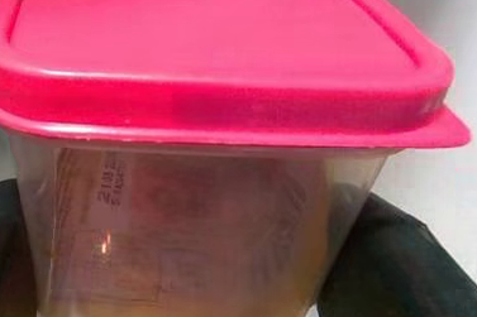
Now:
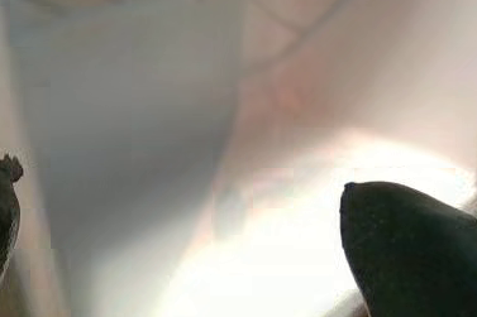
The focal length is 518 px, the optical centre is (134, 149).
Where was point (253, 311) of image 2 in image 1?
out of view
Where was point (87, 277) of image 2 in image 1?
out of view
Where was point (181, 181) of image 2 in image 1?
out of view
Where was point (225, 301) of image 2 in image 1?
out of view
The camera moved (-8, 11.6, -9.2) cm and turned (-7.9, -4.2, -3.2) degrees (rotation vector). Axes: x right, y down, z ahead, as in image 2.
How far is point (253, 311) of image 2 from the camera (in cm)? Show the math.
Match in image 1: out of view, so can't triangulate
Estimated depth ≈ 32.7 cm
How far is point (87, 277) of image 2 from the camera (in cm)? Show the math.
Match in image 1: out of view, so can't triangulate
Estimated depth ≈ 35.8 cm
